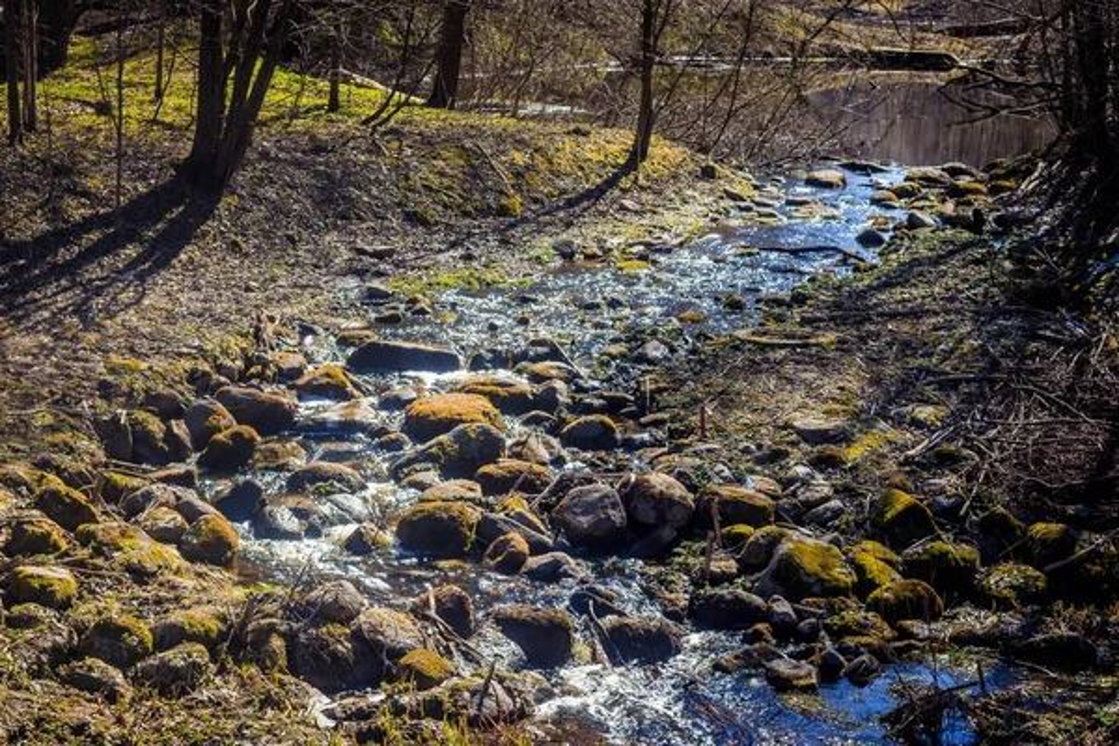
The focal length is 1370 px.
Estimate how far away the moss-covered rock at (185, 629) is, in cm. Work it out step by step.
Opposite edges: (151, 630), (226, 626)
Real size ≈ 33.2 cm
Size in the image = √((226 − 151)² + (630 − 626)²) = 75 px
Distance = focal length × real size / size in the image = 1370 × 33.2 / 75 = 606.5 cm
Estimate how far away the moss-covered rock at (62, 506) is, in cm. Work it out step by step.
Opposite edges: (44, 484), (96, 523)
Real size ≈ 34.2 cm
Size in the image = √((96 − 44)² + (523 − 484)²) = 65 px
Distance = focal length × real size / size in the image = 1370 × 34.2 / 65 = 720.8 cm
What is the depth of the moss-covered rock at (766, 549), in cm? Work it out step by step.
Opposite edges: (777, 525), (743, 572)
Real size ≈ 32.7 cm
Size in the image = √((777 − 743)² + (572 − 525)²) = 58 px
Distance = focal length × real size / size in the image = 1370 × 32.7 / 58 = 772.4 cm
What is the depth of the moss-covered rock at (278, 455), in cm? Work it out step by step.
Opposite edges: (253, 455), (306, 458)
Real size ≈ 35.0 cm
Size in the image = √((306 − 253)² + (458 − 455)²) = 53 px
Distance = focal length × real size / size in the image = 1370 × 35.0 / 53 = 904.7 cm
